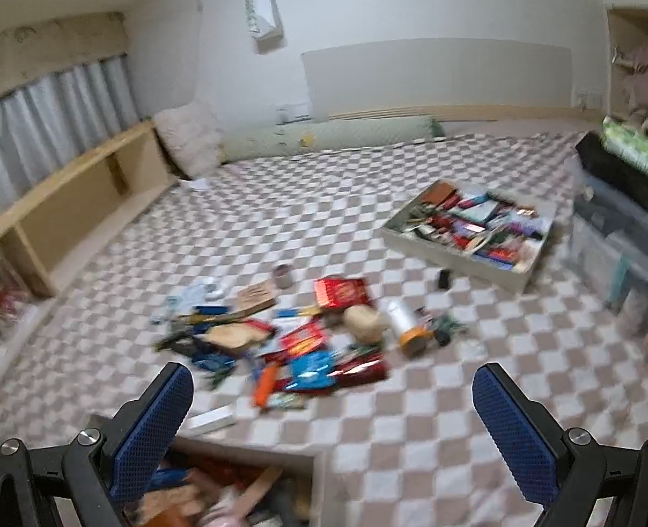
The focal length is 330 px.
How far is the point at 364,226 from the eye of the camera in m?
0.764

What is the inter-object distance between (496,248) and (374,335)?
299mm

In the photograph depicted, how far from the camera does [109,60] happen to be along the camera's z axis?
1.112 m

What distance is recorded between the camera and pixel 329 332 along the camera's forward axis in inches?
20.72

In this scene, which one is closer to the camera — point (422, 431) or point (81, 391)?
point (422, 431)

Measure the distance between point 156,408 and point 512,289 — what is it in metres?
0.555

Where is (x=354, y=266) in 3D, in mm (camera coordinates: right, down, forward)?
(61, 5, 656)

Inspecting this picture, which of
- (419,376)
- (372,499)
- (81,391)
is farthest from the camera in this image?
(81,391)

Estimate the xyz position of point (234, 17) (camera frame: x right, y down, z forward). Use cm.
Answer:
(-39.3, -105.2, 109.5)

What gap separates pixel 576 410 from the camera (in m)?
0.296

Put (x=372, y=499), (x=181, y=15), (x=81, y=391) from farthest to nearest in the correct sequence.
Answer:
(x=181, y=15) → (x=81, y=391) → (x=372, y=499)

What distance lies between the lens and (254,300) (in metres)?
0.611

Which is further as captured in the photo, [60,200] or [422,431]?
[60,200]

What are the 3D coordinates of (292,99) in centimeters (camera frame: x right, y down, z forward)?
(-14.0, -70.9, 130.5)

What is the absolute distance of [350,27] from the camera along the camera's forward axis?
1075 millimetres

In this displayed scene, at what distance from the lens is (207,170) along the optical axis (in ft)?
4.163

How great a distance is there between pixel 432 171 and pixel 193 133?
36.29 inches

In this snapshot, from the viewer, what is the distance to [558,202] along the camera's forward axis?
0.673 meters

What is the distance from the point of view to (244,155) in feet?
4.397

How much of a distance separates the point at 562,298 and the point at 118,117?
5.792ft

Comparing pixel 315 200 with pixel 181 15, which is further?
pixel 181 15

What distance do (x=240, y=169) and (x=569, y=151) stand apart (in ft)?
4.122

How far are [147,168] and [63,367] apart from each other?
0.943 meters
